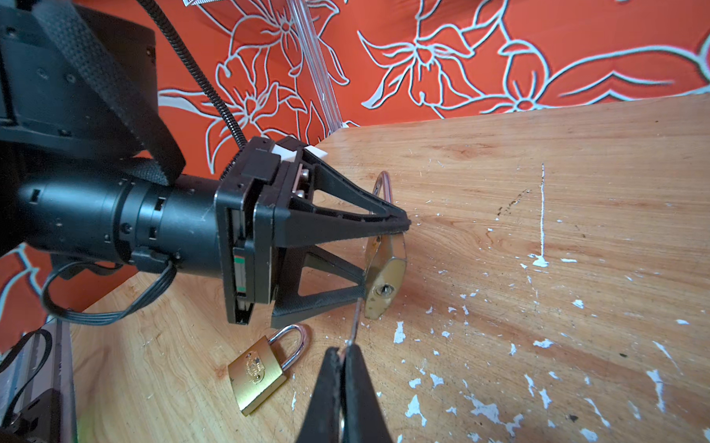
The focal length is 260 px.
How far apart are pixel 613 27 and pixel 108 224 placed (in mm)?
643

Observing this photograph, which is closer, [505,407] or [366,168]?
[505,407]

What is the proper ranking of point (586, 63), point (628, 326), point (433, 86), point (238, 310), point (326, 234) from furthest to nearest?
point (433, 86) > point (586, 63) > point (628, 326) > point (238, 310) > point (326, 234)

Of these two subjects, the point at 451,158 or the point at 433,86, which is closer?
the point at 451,158

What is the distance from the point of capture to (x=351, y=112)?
2.574 ft

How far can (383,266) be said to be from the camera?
15.3cm

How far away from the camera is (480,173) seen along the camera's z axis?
387 millimetres

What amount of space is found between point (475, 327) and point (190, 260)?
210 millimetres

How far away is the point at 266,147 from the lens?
0.153m

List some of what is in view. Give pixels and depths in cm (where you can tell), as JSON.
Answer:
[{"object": "key", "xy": [354, 321]}, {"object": "small padlock", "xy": [256, 372], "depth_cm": 22.6}, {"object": "keyhole", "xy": [383, 291], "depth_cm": 16.4}]

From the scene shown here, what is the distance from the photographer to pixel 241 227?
5.02 inches

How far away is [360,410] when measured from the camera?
2.65 inches

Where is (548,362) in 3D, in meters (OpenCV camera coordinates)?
(0.129, 0.088, 0.189)

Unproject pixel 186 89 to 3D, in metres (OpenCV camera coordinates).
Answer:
(-0.354, -0.261, 0.527)

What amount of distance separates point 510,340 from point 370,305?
11.5 cm

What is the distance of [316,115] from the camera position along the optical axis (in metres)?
0.796

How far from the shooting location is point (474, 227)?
30.7 centimetres

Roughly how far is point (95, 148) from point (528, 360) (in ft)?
0.923
